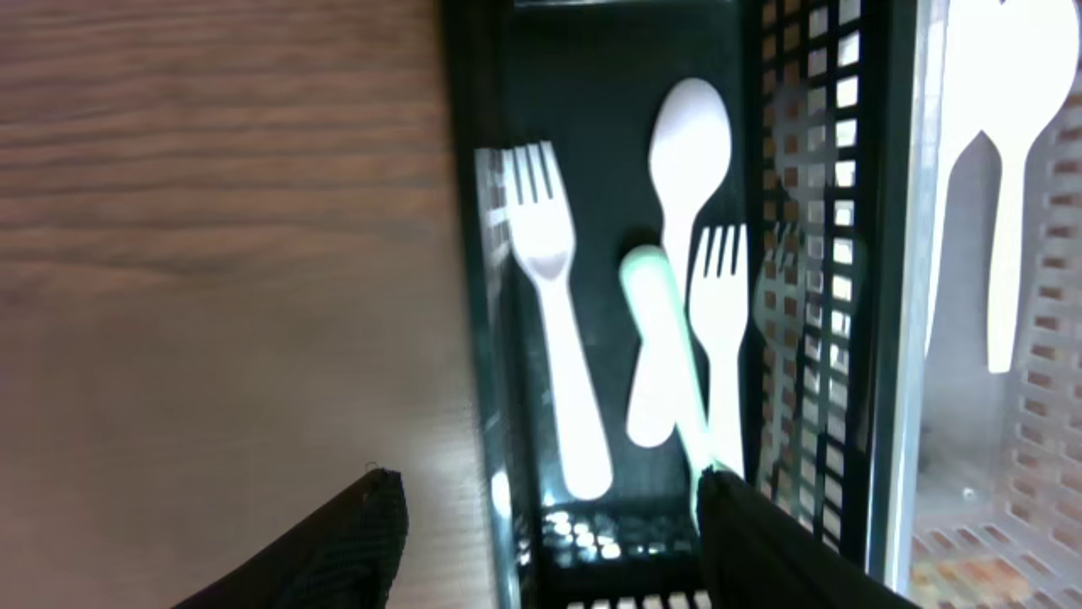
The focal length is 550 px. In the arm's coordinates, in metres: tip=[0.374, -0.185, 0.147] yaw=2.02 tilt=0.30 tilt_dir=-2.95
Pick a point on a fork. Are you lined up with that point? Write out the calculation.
Fork: pixel (538, 213)
Spot straight below the gripper: (514, 325)
Offset right in the image ≈ 0.010 m
Offset up in the image ≈ 0.049 m
Image right, in the arm's axes = (cos(yaw), sin(yaw)) = (cos(2.02), sin(2.02)) = (-0.434, 0.901)
Image up, in the arm's axes = (-sin(yaw), cos(yaw)) = (-0.901, -0.434)
Move = offset right × image right + offset up × image up = 0.010 × (-0.434, 0.901) + 0.049 × (-0.901, -0.434) = (-0.048, -0.012) m
Goal = tip + move = (0.374, -0.185) + (-0.048, -0.012) = (0.326, -0.197) m
Length of the move = √((-0.048)² + (-0.012)²) = 0.049 m
Lined up (within 0.02 m)? 0.049 ≥ 0.02, so no
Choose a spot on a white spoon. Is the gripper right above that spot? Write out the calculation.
White spoon: pixel (694, 132)
Spot straight below the gripper: (514, 325)
Offset right in the image ≈ 0.075 m
Offset up in the image ≈ 0.084 m
Image right, in the arm's axes = (cos(yaw), sin(yaw)) = (cos(2.02), sin(2.02)) = (-0.434, 0.901)
Image up, in the arm's axes = (-sin(yaw), cos(yaw)) = (-0.901, -0.434)
Move = offset right × image right + offset up × image up = 0.075 × (-0.434, 0.901) + 0.084 × (-0.901, -0.434) = (-0.108, 0.031) m
Goal = tip + move = (0.374, -0.185) + (-0.108, 0.031) = (0.266, -0.154) m
Length of the move = √((-0.108)² + 0.031²) = 0.112 m
Lined up (within 0.02 m)? 0.112 ≥ 0.02, so no
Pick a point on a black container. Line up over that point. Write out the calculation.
Black container: pixel (565, 70)
Spot straight below the gripper: (514, 325)
Offset right in the image ≈ 0.021 m
Offset up in the image ≈ 0.109 m
Image right, in the arm's axes = (cos(yaw), sin(yaw)) = (cos(2.02), sin(2.02)) = (-0.434, 0.901)
Image up, in the arm's axes = (-sin(yaw), cos(yaw)) = (-0.901, -0.434)
Move = offset right × image right + offset up × image up = 0.021 × (-0.434, 0.901) + 0.109 × (-0.901, -0.434) = (-0.107, -0.028) m
Goal = tip + move = (0.374, -0.185) + (-0.107, -0.028) = (0.267, -0.213) m
Length of the move = √((-0.107)² + (-0.028)²) = 0.111 m
Already lined up (within 0.02 m)? 0.111 ≥ 0.02, so no
